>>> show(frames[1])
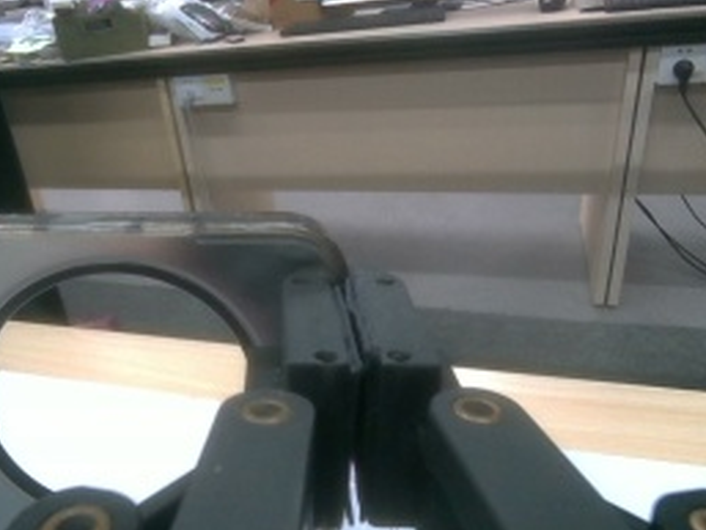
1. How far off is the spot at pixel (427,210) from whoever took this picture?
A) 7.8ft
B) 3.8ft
A) 7.8ft
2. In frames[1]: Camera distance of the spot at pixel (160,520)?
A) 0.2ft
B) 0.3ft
A) 0.2ft
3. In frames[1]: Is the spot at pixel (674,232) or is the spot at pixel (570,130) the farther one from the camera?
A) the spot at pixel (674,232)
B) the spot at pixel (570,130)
A) the spot at pixel (674,232)
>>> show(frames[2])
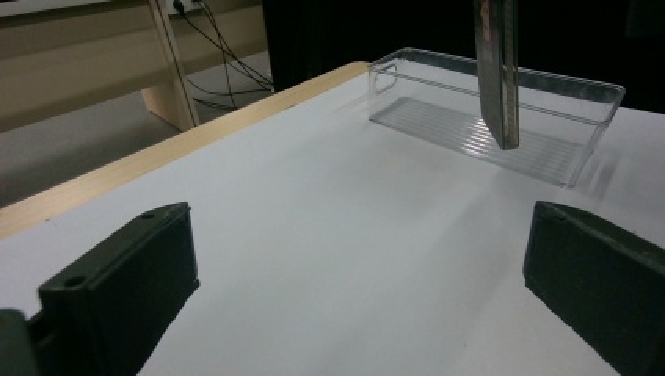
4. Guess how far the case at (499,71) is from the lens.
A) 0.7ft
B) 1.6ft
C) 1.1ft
A) 0.7ft
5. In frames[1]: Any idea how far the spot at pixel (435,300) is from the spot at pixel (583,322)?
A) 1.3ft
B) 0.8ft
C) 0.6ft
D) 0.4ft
A) 1.3ft
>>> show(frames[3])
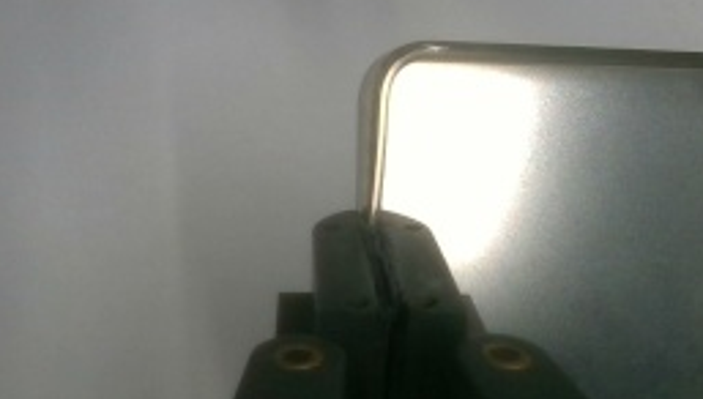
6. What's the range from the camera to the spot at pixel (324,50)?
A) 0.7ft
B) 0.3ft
A) 0.7ft
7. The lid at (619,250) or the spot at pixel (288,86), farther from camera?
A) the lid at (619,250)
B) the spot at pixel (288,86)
B) the spot at pixel (288,86)
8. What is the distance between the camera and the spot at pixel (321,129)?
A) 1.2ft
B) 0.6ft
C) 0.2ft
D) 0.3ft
B) 0.6ft
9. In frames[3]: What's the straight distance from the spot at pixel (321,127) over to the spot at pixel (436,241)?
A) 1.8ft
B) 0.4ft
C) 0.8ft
B) 0.4ft
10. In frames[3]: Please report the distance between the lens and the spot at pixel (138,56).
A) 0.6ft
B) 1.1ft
A) 0.6ft
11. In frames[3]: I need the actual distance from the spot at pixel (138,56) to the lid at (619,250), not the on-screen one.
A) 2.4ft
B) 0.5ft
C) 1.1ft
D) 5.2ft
B) 0.5ft
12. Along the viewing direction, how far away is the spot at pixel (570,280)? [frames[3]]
0.3ft
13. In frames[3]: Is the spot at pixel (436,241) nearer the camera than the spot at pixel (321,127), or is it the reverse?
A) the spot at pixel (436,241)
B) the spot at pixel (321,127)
A) the spot at pixel (436,241)
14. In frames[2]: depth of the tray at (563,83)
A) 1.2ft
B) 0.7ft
A) 1.2ft
